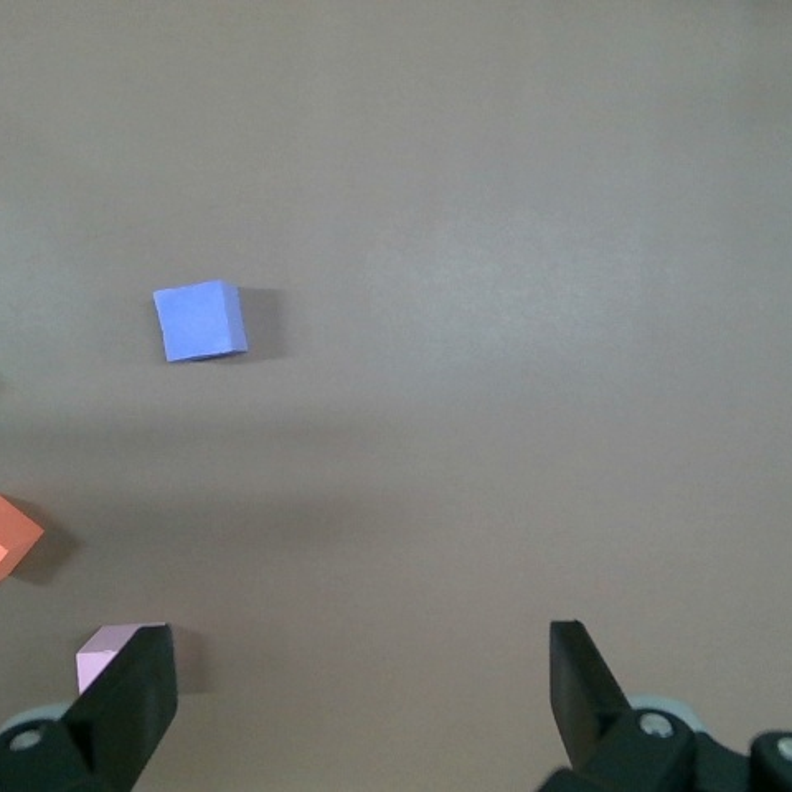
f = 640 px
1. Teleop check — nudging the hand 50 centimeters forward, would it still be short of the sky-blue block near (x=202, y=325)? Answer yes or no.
No
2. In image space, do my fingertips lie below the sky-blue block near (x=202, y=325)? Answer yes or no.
Yes
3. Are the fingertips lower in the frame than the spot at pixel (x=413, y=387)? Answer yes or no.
Yes
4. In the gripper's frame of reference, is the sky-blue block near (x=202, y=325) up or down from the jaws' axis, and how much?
Up 7.7 centimeters
